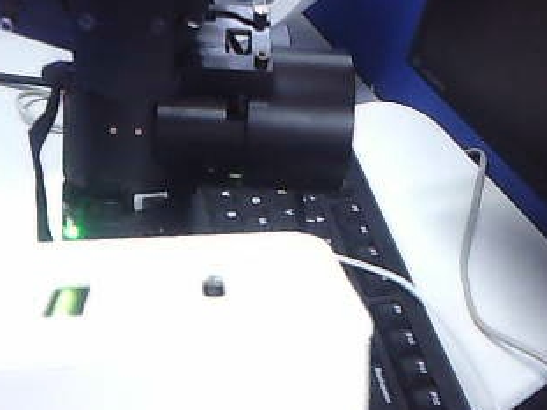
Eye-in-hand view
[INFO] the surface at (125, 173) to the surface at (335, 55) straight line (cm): 9.8
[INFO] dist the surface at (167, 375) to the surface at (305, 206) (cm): 47.5
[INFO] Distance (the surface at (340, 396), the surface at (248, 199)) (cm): 47.4
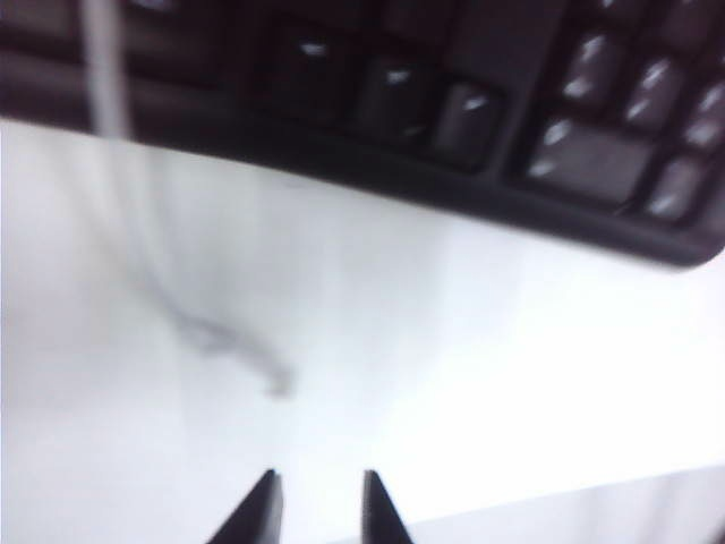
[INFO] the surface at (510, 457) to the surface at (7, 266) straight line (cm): 15.8
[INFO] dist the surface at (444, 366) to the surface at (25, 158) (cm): 12.3
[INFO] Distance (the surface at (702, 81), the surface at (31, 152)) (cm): 16.3
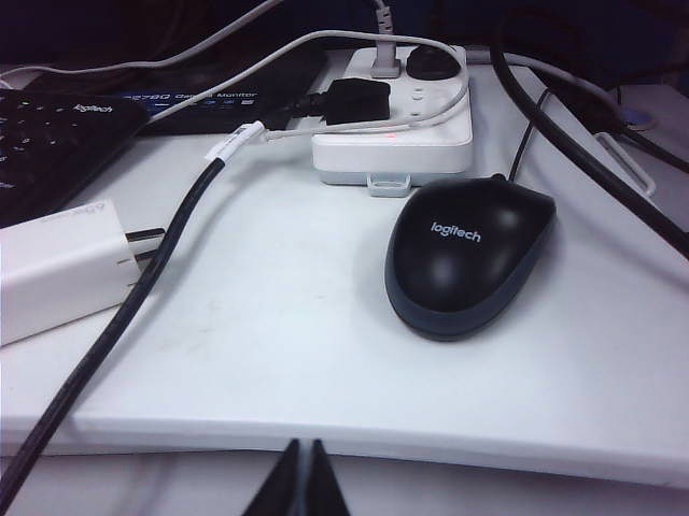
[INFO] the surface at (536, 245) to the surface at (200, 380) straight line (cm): 14.4
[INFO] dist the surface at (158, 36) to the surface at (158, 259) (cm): 29.2
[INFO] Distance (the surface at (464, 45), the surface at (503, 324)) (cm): 40.1
